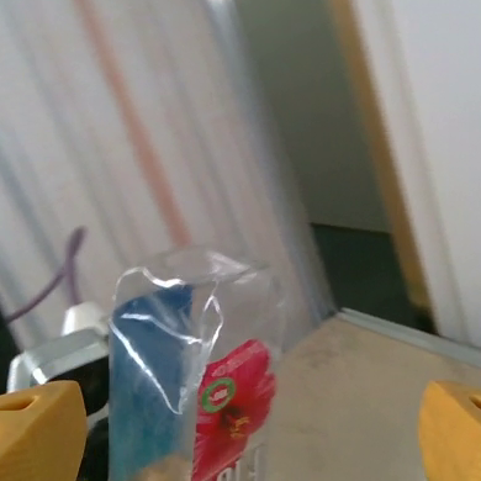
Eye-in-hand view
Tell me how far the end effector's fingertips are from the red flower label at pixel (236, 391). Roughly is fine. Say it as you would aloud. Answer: three inches
